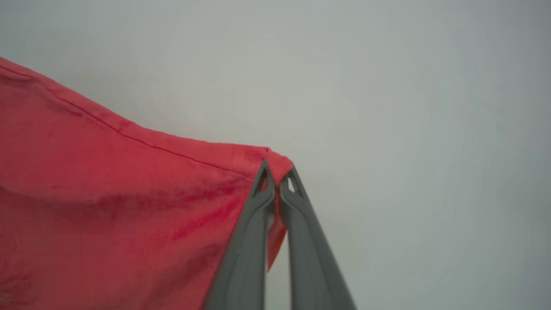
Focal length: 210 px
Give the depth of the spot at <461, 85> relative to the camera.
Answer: 247 millimeters
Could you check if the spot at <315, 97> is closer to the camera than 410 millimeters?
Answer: yes
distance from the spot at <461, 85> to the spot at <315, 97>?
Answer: 180 millimeters
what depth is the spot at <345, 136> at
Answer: 249 millimeters
